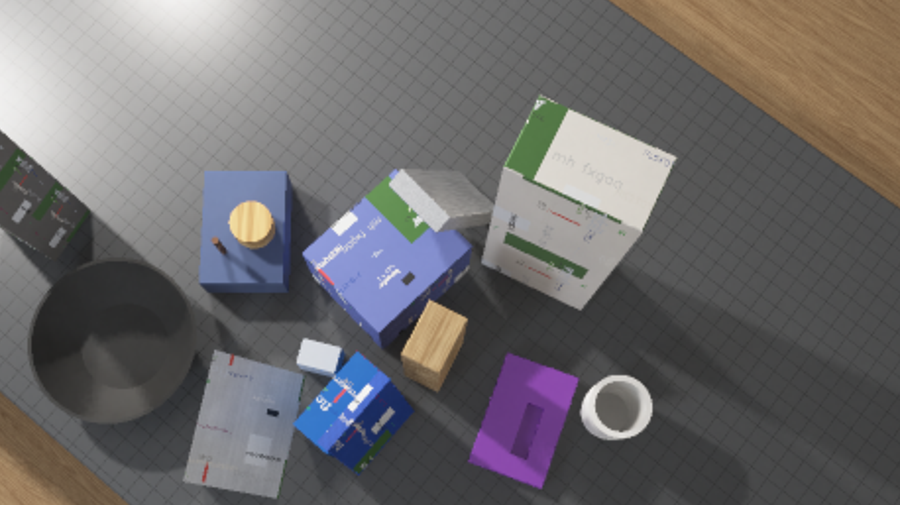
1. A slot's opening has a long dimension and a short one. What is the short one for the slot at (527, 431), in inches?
0.6in
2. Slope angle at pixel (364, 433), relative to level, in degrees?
75 degrees
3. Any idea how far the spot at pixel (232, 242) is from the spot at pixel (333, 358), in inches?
5.0in
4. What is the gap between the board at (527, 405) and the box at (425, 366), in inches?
1.5in
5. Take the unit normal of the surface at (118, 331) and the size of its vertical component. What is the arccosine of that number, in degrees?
0 degrees
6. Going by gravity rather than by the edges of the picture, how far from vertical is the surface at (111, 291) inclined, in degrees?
50 degrees
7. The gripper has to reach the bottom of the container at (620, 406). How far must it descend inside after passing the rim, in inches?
2.0in
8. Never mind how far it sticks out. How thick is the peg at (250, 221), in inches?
1.3in
